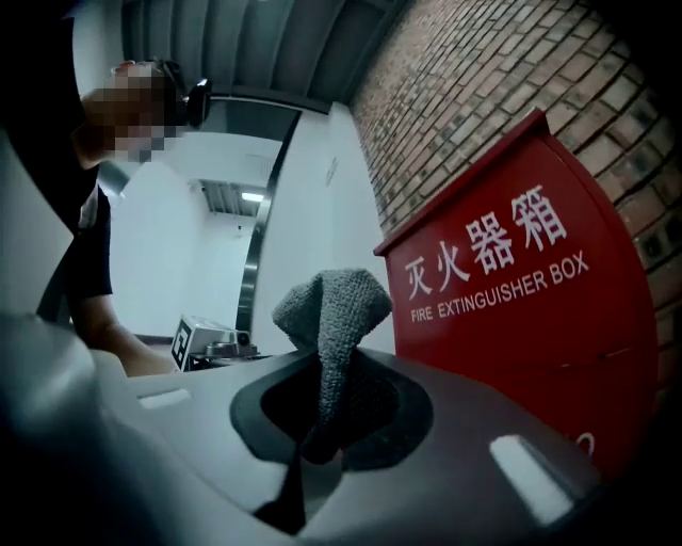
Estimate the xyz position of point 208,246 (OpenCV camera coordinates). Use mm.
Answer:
(-2568, -417, 2695)

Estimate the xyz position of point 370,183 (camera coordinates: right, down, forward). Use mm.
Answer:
(176, -461, 824)

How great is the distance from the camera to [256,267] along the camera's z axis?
59.6cm

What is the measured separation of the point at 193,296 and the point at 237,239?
138.0 cm

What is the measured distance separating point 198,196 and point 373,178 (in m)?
3.393

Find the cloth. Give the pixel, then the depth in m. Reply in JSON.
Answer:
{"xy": [331, 310], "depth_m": 0.103}

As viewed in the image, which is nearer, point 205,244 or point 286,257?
point 286,257

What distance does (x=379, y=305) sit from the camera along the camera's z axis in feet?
0.353

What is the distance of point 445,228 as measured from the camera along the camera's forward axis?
7.96 inches

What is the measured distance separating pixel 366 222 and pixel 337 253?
0.210 m

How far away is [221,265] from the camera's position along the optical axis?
2.684 metres

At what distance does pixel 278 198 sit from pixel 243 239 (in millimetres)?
2761

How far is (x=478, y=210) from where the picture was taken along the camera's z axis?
15.6cm

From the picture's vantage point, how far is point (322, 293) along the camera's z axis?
11.2 centimetres

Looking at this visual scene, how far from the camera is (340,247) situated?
635mm

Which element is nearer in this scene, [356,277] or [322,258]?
[356,277]

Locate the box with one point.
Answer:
[533, 310]

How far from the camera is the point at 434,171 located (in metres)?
0.432

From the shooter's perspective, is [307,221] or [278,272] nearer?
[278,272]
